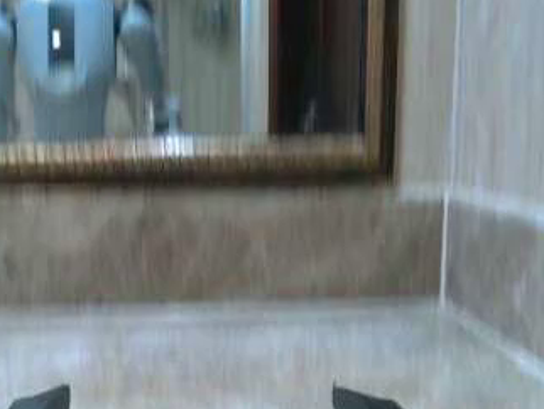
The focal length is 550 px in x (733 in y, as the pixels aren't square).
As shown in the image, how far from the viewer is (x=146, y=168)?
0.727 metres

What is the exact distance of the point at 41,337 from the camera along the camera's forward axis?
0.656 metres

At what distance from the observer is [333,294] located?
80.9 cm

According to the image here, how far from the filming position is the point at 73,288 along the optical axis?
0.729 metres

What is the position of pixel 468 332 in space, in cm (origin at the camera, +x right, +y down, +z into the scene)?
(24.6, 12.3, 75.2)

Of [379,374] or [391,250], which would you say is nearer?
[379,374]

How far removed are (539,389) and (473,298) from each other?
16.9 centimetres

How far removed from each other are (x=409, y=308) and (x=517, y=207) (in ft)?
0.596

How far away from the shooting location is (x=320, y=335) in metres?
0.711

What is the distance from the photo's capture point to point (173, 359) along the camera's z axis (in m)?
0.622

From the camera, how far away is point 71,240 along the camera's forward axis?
0.724 m

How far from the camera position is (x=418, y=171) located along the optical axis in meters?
0.845

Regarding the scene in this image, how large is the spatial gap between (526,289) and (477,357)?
3.06 inches

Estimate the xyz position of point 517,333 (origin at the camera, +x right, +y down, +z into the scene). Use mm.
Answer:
(278, 113, 689)

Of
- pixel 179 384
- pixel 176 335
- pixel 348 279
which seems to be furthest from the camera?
pixel 348 279

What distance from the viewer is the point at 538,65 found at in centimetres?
68.3

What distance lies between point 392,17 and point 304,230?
248 mm

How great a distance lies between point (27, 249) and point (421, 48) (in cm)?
59.3

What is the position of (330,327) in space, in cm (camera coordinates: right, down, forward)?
(7.3, 12.1, 73.8)

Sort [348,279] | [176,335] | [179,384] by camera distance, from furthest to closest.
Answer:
1. [348,279]
2. [176,335]
3. [179,384]

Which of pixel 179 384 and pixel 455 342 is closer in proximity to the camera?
pixel 179 384

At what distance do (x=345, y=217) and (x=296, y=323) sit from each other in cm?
14.2
